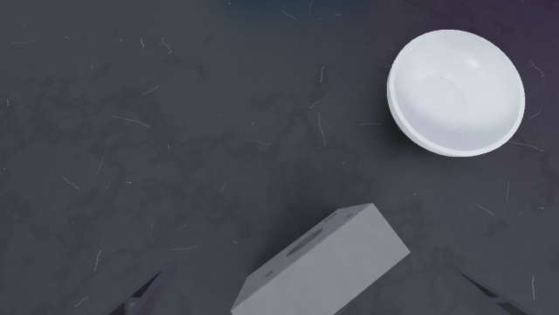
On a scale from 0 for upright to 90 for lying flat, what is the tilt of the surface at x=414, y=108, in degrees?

90

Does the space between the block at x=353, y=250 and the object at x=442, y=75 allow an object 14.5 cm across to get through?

no

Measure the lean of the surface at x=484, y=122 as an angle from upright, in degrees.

53

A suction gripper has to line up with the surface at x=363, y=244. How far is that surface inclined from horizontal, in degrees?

0

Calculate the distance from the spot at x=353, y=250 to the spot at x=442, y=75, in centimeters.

17.5

